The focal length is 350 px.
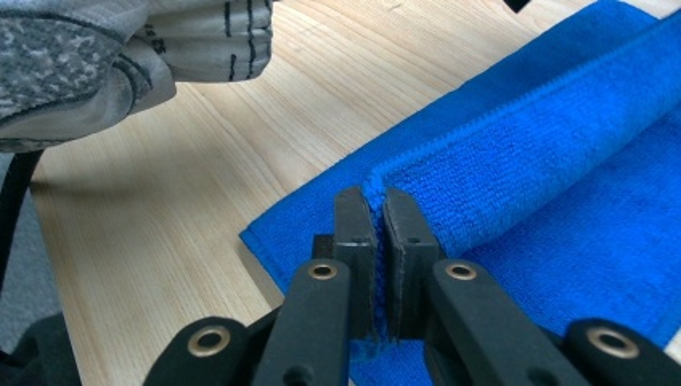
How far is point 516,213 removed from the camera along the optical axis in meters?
0.126

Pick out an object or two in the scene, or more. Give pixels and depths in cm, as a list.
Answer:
- blue towel (545,161): 13.4 cm

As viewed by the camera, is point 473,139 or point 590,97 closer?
point 473,139

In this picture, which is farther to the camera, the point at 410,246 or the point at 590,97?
the point at 590,97

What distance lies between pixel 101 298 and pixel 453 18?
308mm

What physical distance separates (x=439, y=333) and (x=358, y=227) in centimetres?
2.9

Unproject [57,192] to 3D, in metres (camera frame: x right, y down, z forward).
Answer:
(-0.166, 0.000, 0.203)

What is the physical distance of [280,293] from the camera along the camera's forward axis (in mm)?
156

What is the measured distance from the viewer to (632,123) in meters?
0.161

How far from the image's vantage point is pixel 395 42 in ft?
0.887

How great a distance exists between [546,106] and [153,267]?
0.640ft

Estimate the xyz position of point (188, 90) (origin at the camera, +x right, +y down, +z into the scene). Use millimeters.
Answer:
(-110, -74, 253)

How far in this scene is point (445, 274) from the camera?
0.227ft

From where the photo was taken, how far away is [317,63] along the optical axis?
26.1cm

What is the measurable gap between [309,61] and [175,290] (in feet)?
0.604

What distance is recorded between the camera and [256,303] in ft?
0.508

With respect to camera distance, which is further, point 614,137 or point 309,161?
point 309,161

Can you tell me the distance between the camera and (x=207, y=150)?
0.215m
